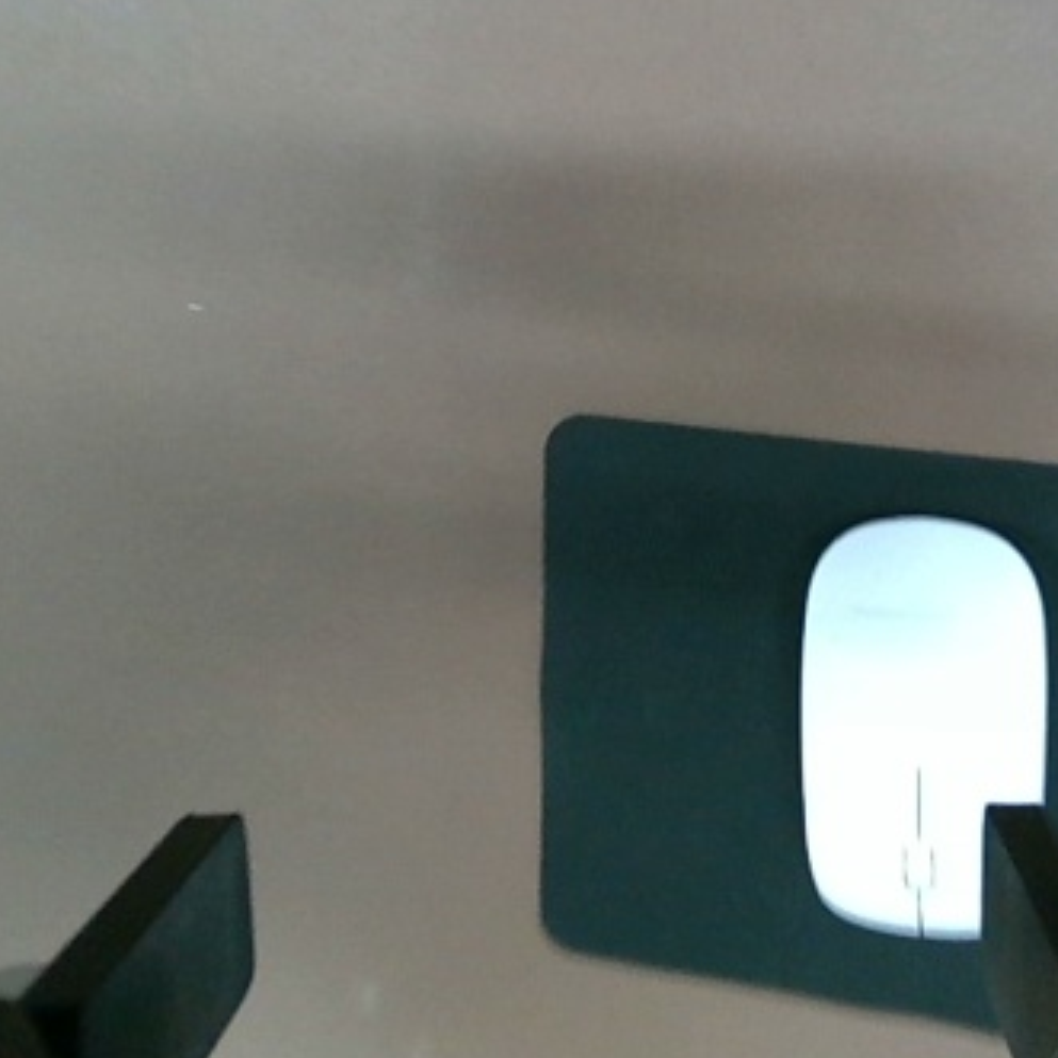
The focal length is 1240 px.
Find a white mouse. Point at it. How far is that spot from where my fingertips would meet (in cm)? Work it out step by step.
Where the fingertips would meet: pixel (622, 830), depth: about 16.4 cm
White mouse: pixel (922, 698), depth: about 29.4 cm
Ahead = object depth - fingertip depth = 29.4 - 16.4 = 13.0 cm
Right of the fingertips: about 6.3 cm
Down from the fingertips: about 1.8 cm
Total distance = sqrt(ahead^2 + right^2 + down^2) = sqrt(13.0^2 + 6.3^2 + 1.8^2) = 14.6 cm
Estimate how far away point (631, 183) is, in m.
0.30
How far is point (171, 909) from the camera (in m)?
0.13
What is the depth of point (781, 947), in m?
0.34
